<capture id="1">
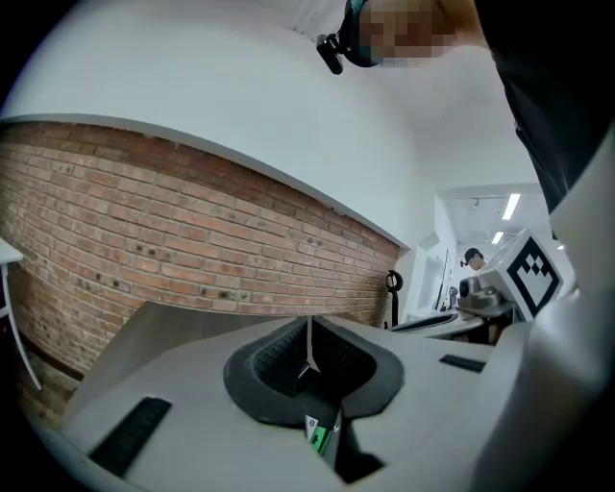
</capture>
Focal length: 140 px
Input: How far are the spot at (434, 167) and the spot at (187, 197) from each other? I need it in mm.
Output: 2302 mm
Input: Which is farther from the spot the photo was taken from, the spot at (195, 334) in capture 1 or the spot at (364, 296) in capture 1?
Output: the spot at (364, 296) in capture 1
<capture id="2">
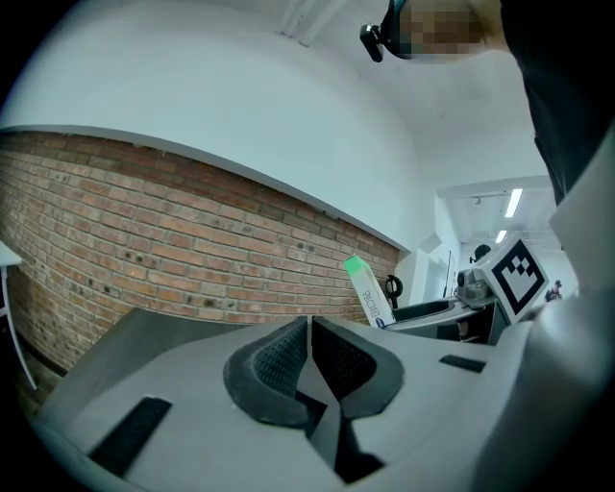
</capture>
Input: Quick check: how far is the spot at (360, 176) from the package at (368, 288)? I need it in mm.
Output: 861 mm
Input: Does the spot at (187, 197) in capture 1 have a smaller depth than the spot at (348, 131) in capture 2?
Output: yep
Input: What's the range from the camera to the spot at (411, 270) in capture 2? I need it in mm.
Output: 1216 mm
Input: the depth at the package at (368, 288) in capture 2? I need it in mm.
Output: 163 mm
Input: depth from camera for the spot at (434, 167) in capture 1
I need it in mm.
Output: 1296 mm
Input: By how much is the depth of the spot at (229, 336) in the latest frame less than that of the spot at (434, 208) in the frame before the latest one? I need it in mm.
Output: 1140 mm
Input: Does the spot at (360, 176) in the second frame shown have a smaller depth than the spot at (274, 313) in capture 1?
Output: nope
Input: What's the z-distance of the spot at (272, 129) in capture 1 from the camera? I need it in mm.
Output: 513 mm
